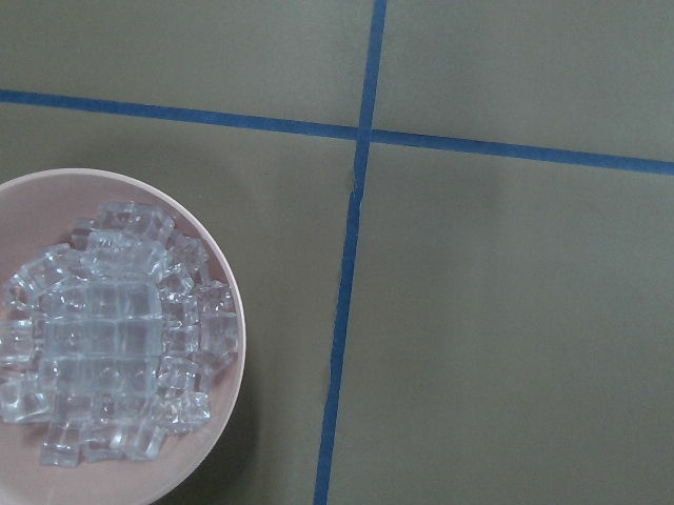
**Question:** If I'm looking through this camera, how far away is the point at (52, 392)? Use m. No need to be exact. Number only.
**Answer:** 0.31

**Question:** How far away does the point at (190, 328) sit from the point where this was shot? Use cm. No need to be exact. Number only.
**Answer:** 32

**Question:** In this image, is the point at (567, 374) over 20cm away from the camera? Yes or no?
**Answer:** yes

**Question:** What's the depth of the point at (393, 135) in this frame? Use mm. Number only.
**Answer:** 376

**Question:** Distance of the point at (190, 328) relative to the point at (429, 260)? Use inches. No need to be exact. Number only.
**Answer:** 7

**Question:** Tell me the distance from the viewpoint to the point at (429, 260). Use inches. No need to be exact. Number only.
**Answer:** 15

